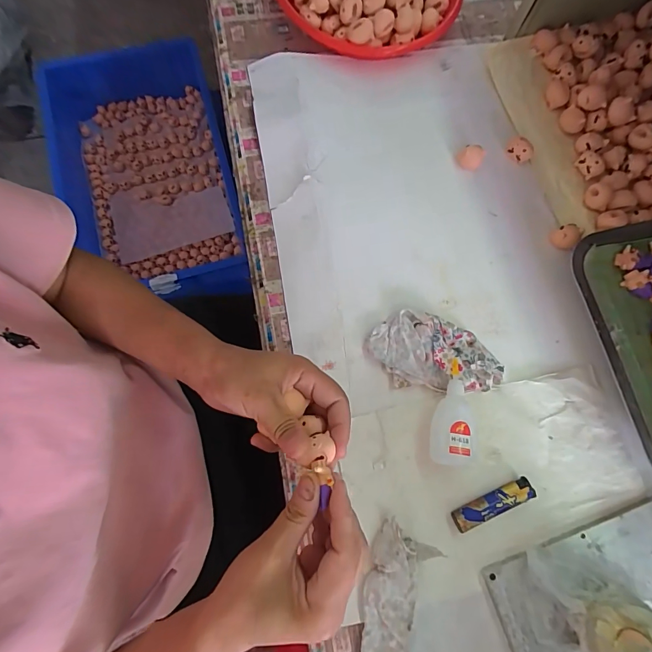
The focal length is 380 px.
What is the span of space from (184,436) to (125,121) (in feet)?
3.468

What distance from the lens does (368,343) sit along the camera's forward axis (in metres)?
0.395

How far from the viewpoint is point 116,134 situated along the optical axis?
1063 millimetres

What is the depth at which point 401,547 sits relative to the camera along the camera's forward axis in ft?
1.121

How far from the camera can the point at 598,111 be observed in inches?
17.20

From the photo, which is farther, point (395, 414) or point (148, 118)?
point (148, 118)

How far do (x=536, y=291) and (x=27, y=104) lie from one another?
4.878 feet

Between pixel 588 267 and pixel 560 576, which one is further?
pixel 588 267

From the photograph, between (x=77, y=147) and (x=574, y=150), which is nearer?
(x=574, y=150)

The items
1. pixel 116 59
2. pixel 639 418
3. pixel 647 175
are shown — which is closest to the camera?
pixel 639 418

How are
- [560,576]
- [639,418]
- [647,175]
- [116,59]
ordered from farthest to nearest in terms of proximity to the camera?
[116,59], [647,175], [639,418], [560,576]

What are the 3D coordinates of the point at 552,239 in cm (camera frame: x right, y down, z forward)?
(25.7, -9.8, 43.2)

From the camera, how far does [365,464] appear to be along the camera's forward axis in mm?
372

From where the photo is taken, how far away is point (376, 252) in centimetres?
42.8

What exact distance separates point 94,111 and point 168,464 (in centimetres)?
113.5

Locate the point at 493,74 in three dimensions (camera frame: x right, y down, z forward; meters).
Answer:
(0.209, -0.314, 0.476)

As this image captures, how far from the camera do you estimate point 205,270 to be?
852 mm

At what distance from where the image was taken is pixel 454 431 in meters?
0.357

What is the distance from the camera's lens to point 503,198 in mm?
446

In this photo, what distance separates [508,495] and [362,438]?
0.146 m

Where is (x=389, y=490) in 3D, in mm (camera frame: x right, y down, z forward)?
(62, 160, 368)

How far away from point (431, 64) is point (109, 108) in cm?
99.7

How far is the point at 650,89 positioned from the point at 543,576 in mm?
544
